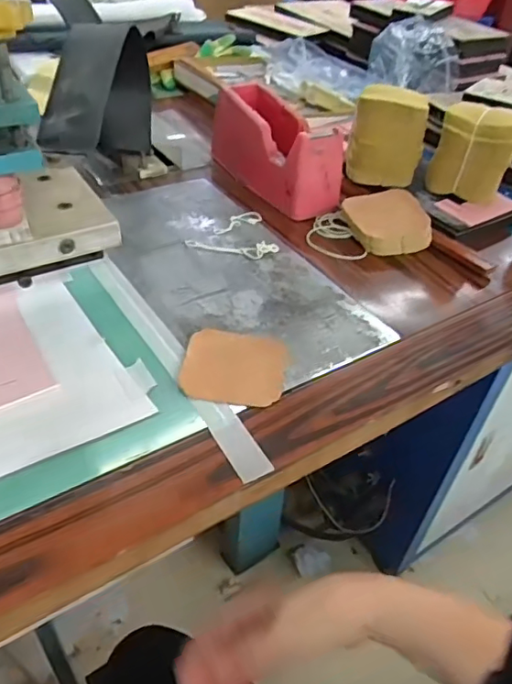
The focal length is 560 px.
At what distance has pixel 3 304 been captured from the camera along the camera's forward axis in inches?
18.89

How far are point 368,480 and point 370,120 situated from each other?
2.111 ft

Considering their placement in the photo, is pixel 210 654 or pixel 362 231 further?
pixel 362 231

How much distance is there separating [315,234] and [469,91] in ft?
1.274

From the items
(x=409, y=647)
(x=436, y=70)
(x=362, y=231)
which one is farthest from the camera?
(x=436, y=70)

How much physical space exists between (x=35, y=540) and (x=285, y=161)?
0.456 metres

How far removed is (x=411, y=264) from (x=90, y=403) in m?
0.362

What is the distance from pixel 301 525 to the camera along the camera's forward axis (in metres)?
1.121

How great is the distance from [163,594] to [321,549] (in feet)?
1.068

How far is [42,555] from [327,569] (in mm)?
889

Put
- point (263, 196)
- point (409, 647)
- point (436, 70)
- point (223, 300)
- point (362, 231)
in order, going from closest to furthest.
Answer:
point (409, 647)
point (223, 300)
point (362, 231)
point (263, 196)
point (436, 70)

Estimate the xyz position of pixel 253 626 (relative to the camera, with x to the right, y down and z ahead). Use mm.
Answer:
(-2, 199, 389)

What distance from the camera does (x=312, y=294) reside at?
524 millimetres

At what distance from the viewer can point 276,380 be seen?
437 millimetres

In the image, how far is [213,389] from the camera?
425 mm

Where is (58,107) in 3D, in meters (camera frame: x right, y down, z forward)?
(-0.180, -0.213, 0.509)

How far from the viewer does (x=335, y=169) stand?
0.616 metres

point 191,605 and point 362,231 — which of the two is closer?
point 362,231

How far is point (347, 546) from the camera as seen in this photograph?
1171mm

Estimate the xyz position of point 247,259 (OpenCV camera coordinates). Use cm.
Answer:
(-0.8, -8.5, 56.7)

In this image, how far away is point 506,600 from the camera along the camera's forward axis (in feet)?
4.354

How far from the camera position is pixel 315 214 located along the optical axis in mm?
631
